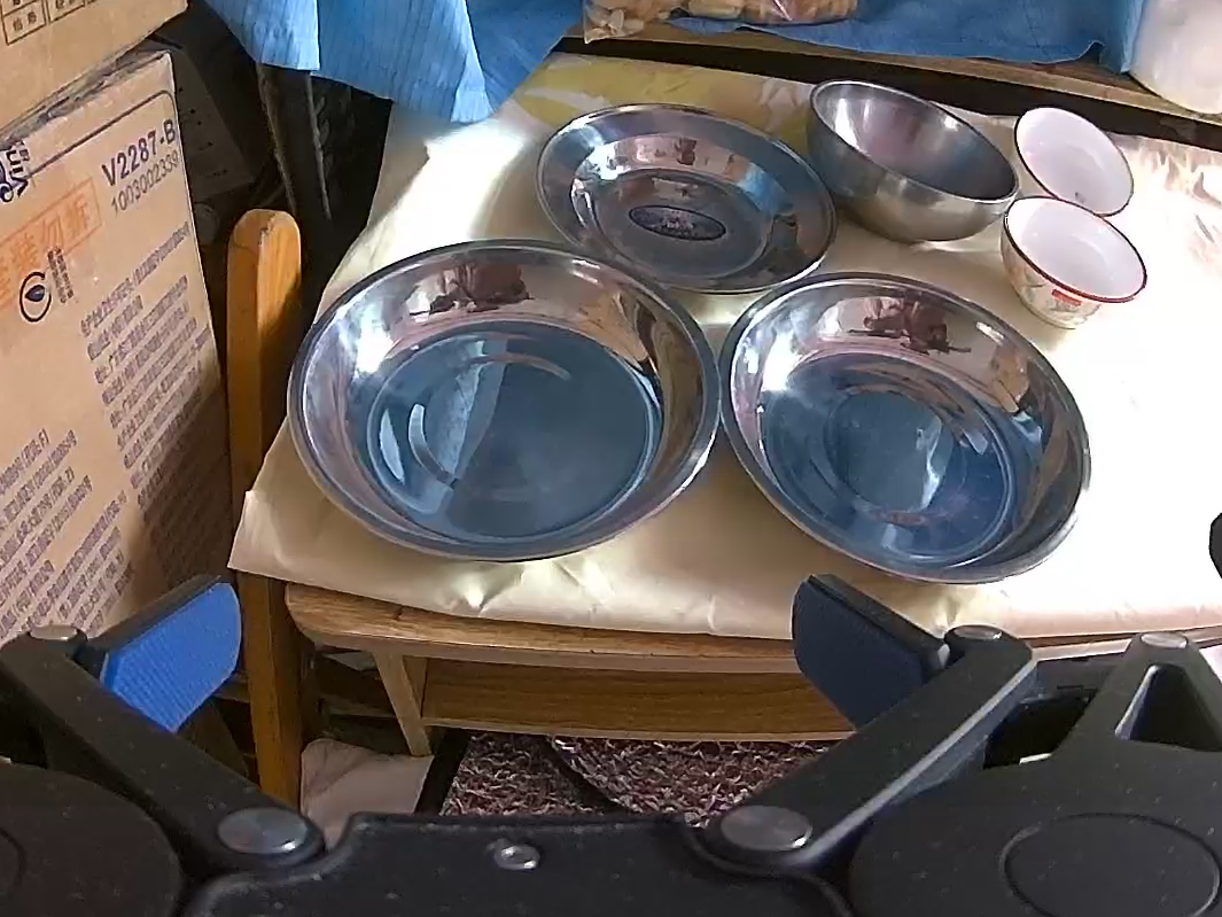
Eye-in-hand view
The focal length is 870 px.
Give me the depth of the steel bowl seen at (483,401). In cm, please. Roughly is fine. 36 cm
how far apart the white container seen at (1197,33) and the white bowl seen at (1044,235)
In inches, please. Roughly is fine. 9 in
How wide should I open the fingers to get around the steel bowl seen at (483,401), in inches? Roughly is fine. 7 in
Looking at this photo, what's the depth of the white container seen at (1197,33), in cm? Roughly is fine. 42 cm
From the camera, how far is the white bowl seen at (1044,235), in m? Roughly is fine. 0.42 m
